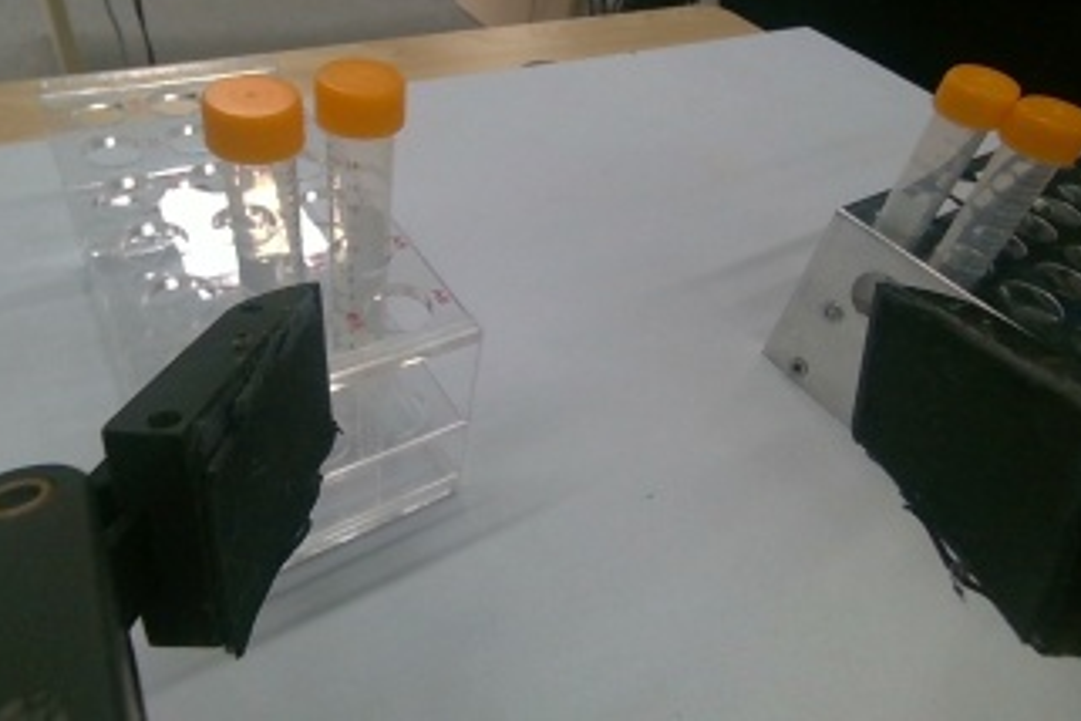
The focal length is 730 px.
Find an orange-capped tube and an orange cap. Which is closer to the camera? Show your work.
Orange-capped tube: pixel (978, 92), depth ≈ 21.1 cm
Orange cap: pixel (254, 122), depth ≈ 15.0 cm
Comparison: 15.0 < 21.1
Answer: orange cap
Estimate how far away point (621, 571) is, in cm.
22.1
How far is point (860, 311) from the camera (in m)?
0.26
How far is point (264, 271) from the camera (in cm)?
18.2
